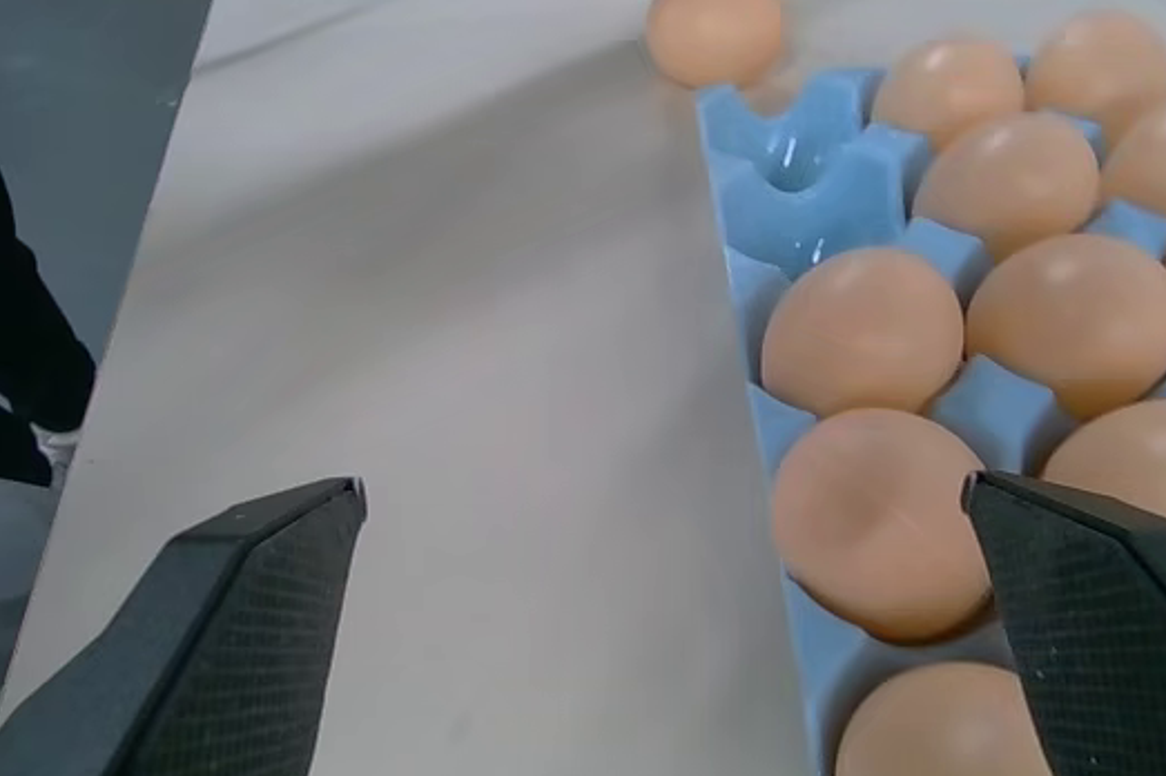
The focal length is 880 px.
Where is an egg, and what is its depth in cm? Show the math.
Location: (872, 534)
Edge pixels: (869, 409), (887, 638)
Span in the image = sqrt((887 - 869)**2 + (638 - 409)**2) = 230 px
Physical span ~ 4.0 cm
Depth = focal length * physical span / span in the image = 880 * 4.0 / 230 = 15.3 cm
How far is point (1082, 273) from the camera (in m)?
0.173
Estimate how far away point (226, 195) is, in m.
0.308
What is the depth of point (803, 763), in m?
0.167
